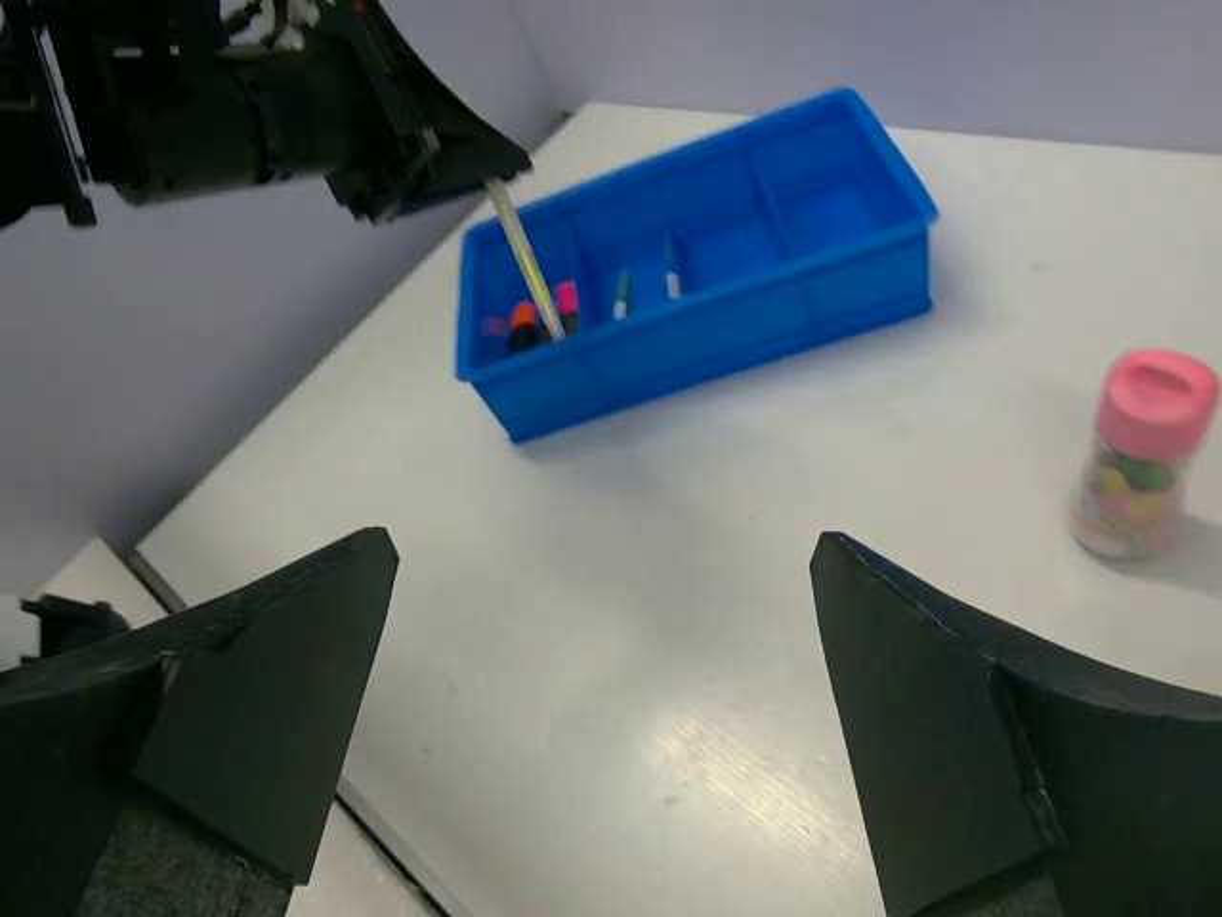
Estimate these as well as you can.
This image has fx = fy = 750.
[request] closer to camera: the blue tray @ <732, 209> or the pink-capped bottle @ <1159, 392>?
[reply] The pink-capped bottle is in front.
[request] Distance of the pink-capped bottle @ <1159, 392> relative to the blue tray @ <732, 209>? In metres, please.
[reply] Roughly 0.421 metres in a straight line.
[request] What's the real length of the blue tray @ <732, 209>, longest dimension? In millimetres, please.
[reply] around 344 millimetres
